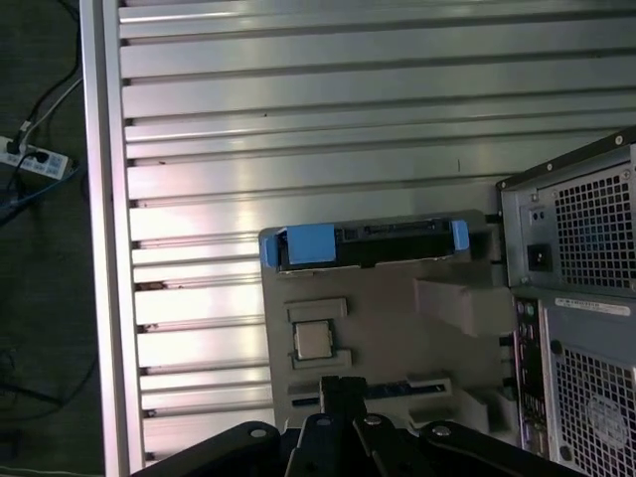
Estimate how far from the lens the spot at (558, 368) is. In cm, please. Roughly 30.7 centimetres.
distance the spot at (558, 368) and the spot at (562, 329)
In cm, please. Somewhere around 3.4 centimetres.
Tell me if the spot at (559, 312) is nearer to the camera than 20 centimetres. Nope.
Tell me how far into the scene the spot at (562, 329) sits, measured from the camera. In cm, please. The depth is 29.7 centimetres.
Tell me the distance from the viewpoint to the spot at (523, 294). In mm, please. Estimated at 352 millimetres.
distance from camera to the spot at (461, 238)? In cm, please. 21.7 centimetres or so.
